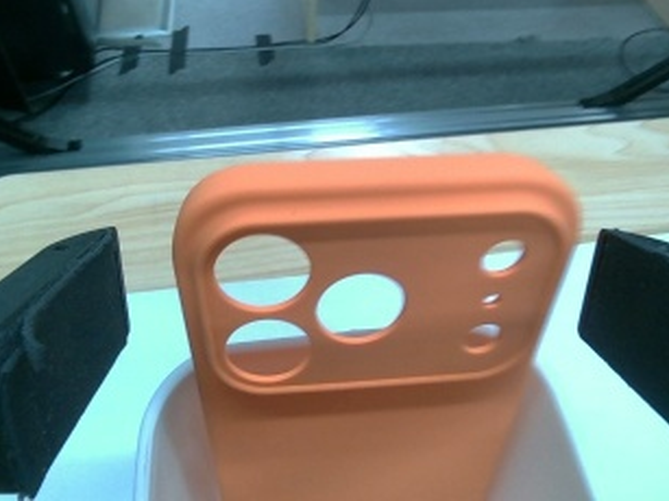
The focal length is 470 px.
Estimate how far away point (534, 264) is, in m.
0.09
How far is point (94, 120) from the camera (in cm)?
130.5
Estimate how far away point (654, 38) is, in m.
1.49
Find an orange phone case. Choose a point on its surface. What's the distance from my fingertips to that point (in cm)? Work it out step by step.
Where the fingertips would meet: at (344, 248), depth ≈ 11.2 cm
Orange phone case: at (378, 423), depth ≈ 11.5 cm
Ahead = object depth - fingertip depth = 11.5 - 11.2 = 0.3 cm
Right of the fingertips ≈ 0.8 cm
Down from the fingertips ≈ 4.3 cm
Straight-line distance = √(ahead² + right² + down²) = √(0.3² + 0.8² + 4.3²) = 4.4 cm
